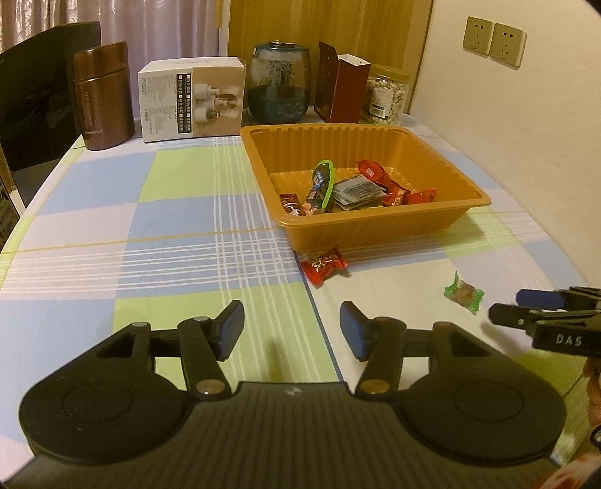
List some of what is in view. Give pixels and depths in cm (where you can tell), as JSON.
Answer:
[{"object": "white printed cardboard box", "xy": [192, 100], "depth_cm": 41.1}, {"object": "opened dark red carton", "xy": [340, 88], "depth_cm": 49.2}, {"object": "dark round glass jar", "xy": [280, 85]}, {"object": "ribbed orange plastic tray", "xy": [361, 222], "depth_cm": 24.8}, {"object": "brown metal canister", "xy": [103, 96], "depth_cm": 35.7}, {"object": "red foil-wrapped candy", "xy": [324, 264], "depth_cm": 25.4}]

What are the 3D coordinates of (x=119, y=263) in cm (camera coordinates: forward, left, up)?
(24.3, 17.5, -2.6)

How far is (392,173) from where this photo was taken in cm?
42.6

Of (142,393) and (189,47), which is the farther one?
(189,47)

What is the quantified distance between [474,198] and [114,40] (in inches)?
60.53

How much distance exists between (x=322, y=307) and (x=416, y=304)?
92mm

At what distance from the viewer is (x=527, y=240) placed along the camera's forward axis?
338 millimetres

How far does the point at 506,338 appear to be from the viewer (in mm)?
214

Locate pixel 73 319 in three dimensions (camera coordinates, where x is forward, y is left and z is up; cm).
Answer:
(18.6, 19.8, -7.3)

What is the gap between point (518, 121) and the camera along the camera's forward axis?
0.38 m

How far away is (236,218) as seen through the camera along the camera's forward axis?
12.34 inches

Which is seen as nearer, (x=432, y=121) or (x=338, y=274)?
(x=338, y=274)

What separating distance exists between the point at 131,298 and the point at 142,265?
0.132 ft

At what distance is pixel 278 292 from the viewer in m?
0.25

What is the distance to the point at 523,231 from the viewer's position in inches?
14.03

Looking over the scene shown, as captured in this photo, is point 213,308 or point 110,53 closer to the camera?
point 213,308

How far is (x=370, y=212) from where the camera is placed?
0.23 metres

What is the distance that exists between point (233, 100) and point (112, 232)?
0.30 metres
